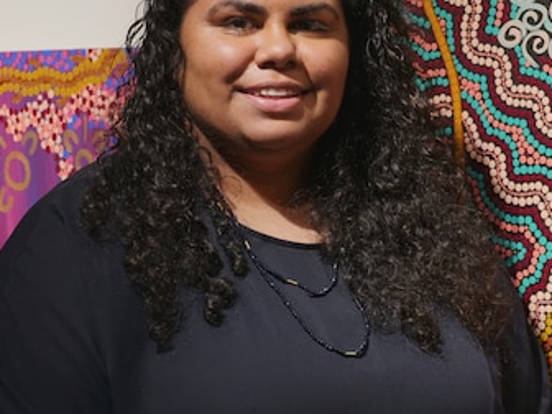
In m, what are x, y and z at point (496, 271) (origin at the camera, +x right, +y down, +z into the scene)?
(0.25, 0.07, 1.60)

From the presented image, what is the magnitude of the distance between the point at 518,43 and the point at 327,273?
0.35 metres

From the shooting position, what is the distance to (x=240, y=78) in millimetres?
1503

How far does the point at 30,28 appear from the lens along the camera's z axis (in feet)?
6.60

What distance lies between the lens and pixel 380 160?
5.32ft

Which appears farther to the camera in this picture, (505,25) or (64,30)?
(64,30)

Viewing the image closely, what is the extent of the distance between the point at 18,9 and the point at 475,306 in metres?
0.86

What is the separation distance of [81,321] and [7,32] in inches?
29.1

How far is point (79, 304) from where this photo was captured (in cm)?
144

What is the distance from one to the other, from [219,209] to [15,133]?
1.85 ft

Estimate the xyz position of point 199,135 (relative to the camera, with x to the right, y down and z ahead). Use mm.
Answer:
(-86, -81, 1567)

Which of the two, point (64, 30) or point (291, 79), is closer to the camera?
point (291, 79)

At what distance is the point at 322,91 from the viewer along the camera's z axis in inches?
60.1

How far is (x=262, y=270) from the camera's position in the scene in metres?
1.52

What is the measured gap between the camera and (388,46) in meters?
1.62

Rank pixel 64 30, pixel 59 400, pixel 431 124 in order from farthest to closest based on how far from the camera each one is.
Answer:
1. pixel 64 30
2. pixel 431 124
3. pixel 59 400

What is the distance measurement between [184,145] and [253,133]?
0.31 feet

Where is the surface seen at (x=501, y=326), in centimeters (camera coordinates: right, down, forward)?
(25, 13, 157)

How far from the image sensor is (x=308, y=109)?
4.98ft

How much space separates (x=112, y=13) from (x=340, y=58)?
0.50 m

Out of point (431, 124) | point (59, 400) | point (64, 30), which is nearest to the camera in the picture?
point (59, 400)

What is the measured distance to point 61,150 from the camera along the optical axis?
195 cm

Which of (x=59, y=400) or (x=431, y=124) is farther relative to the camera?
(x=431, y=124)
